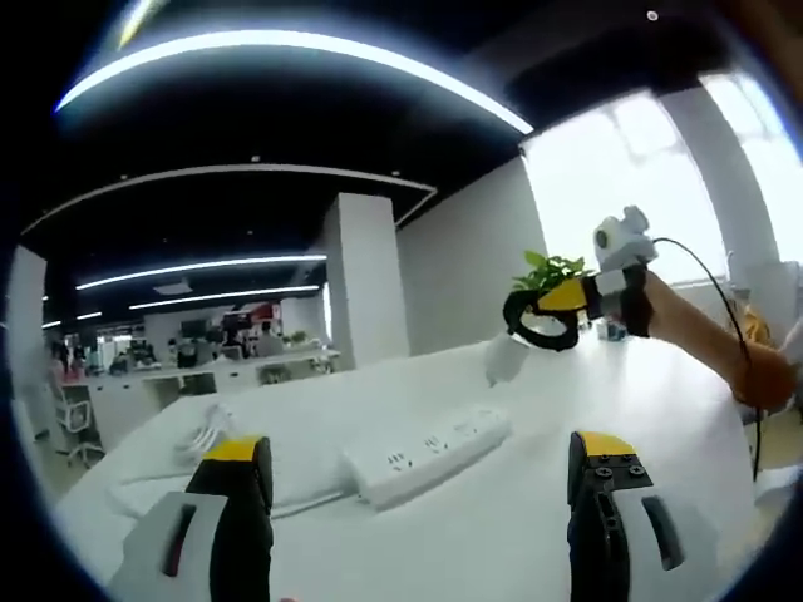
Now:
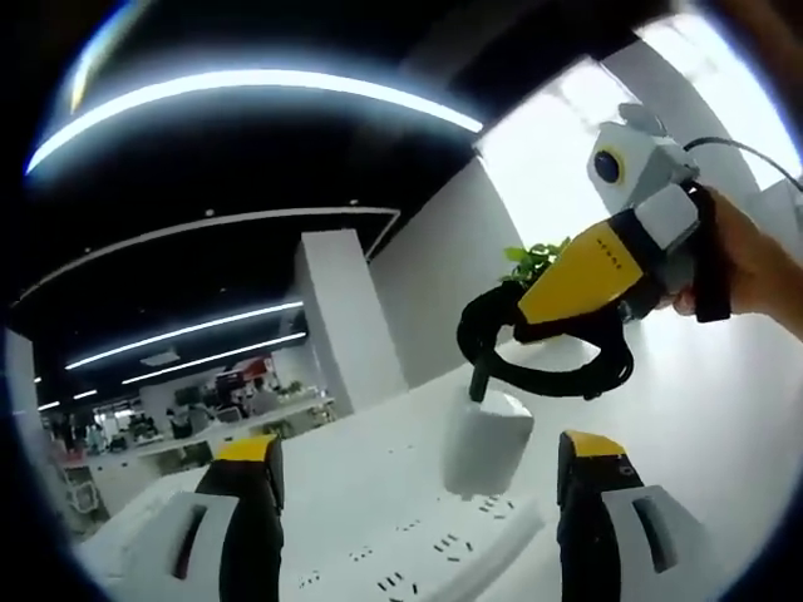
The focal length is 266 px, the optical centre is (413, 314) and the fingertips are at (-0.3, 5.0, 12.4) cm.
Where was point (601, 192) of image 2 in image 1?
[595, 251]
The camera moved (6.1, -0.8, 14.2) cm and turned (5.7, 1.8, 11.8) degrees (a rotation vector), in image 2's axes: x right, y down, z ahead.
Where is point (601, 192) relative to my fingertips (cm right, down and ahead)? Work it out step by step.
Same point in image 1: (595, 251)
Lens distortion: noticeable, but triangulation still works here
With the camera's turn undone = (595, 251) rotated by (-5.7, -1.8, -11.8) degrees = (566, 246)
Disparity in y = 246 - 192 = 54 px
Pixels from centre = 246 - 314 = -68 px
Depth = (focal length * move down - pixels from centre * move ahead) / disparity = (266 * (-0.8) - (-68) * 14.2) / 54 = (-212.8 - (-965.6)) / 54 = 752.8 / 54 = 13.9 cm
Right of the camera ~ 13.4 cm
Down from the camera ~ -8.7 cm
From the fingertips = (right, down, depth) - fingertips = (13.4, -8.7, 13.9) - (-0.3, 5.0, 12.4) = (13.7, -13.7, 1.5) cm
Is that point where the fingertips would close? no
